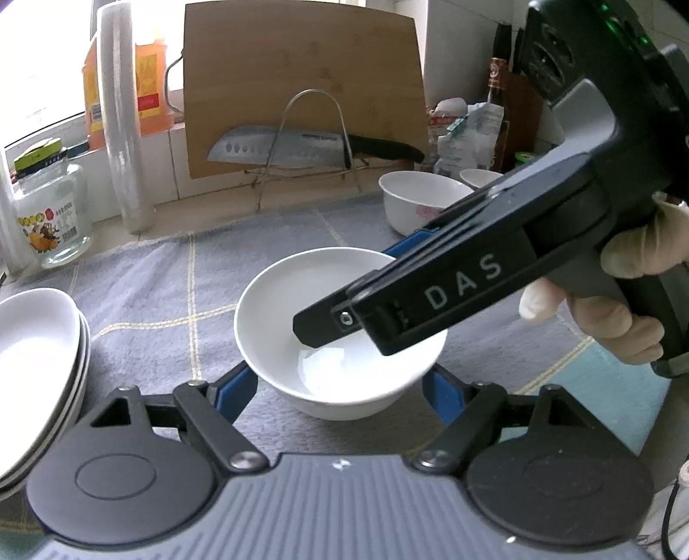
Q1. Tell me the distance between the camera and point 106,282.
a: 21.1 in b: 10.1 in
A1. b

Q2. Which one is more in the foreground, point 391,98 or point 525,153?
a: point 391,98 b: point 525,153
A2. a

Q3. Work out how far point 473,335 is from the camera's viewpoint.
a: 15.2 in b: 5.4 in c: 9.1 in
A3. c

Q4. Is point 375,357 nearer than 3.1 in to the camera or not?
a: No b: Yes
A4. a

